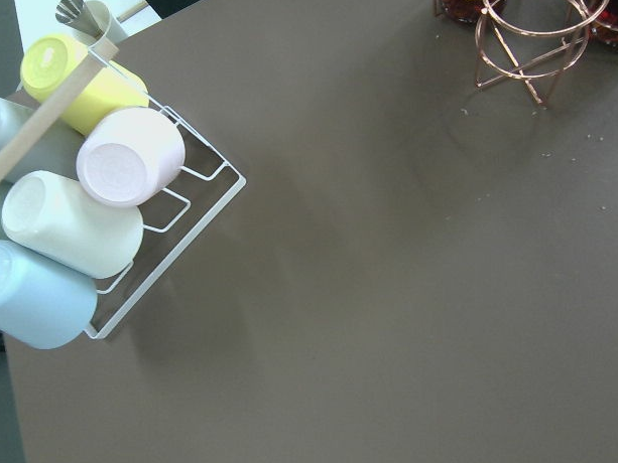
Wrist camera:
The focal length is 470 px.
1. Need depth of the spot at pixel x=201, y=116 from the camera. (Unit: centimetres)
Roughly 51.7 cm from the viewpoint.
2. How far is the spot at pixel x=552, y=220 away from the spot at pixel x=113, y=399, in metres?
Somewhere around 0.450 m.
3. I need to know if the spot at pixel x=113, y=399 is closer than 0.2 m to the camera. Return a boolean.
False
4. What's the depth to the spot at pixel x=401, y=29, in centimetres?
Roughly 47.7 cm.
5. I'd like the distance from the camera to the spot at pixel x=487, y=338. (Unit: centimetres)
Around 39.5 cm.
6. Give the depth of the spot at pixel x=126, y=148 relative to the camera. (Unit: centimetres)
I'd estimate 33.6 cm.
